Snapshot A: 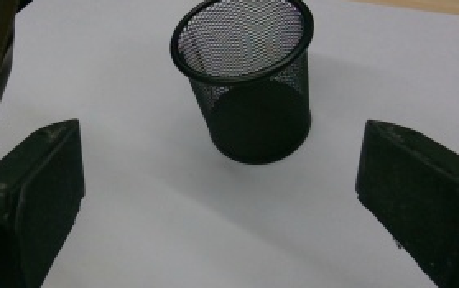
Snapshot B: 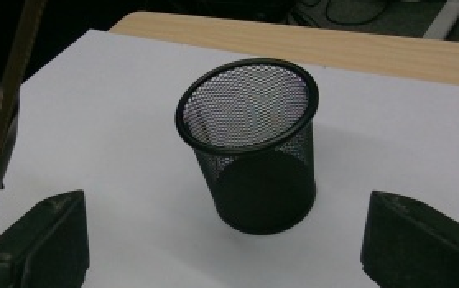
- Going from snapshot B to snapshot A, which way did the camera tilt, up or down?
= down
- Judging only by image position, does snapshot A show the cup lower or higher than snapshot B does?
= higher
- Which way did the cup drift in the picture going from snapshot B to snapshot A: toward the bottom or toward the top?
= toward the top
